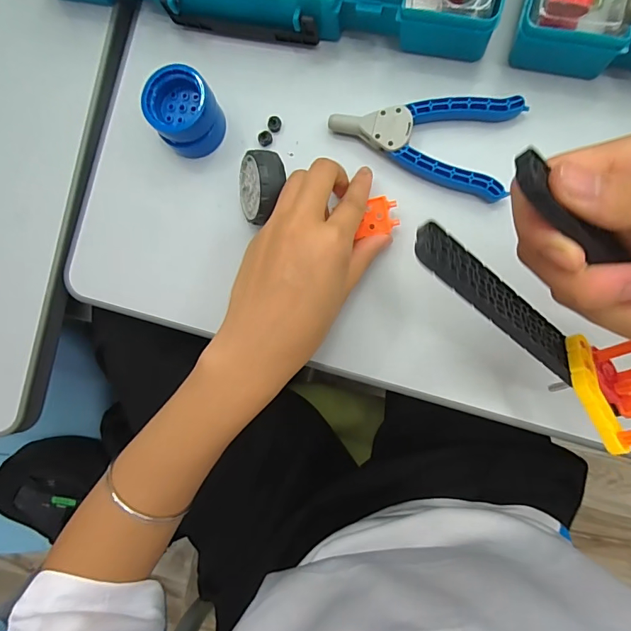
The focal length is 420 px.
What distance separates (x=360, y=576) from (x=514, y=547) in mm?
120

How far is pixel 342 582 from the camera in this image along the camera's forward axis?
303 mm

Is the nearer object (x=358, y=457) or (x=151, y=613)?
(x=151, y=613)

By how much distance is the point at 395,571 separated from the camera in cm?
30.5

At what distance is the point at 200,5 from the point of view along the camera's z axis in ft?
1.028

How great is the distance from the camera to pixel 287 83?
1.051 feet

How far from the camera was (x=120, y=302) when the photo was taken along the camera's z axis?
341 millimetres

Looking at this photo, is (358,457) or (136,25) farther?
(358,457)

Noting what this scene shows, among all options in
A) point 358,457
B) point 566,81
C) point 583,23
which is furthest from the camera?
point 358,457

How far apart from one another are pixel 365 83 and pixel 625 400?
0.269 meters

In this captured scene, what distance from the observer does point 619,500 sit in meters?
0.839

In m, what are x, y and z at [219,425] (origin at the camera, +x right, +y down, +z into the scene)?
(-0.056, 0.065, 0.246)

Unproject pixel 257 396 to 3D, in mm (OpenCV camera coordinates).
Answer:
(-34, 48, 249)

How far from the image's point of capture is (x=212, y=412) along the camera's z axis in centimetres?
24.4

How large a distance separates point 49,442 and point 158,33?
1.949ft

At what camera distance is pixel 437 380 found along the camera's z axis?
0.295 m

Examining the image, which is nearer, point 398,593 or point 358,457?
point 398,593

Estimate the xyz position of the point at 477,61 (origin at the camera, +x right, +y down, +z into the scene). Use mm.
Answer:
(117, -183, 298)

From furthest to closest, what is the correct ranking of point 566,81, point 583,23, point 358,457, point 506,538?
point 358,457
point 506,538
point 566,81
point 583,23

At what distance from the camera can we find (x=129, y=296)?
342 millimetres

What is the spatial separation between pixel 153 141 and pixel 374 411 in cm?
42.0

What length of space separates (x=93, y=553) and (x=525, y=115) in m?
0.412

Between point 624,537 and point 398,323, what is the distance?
0.882 m
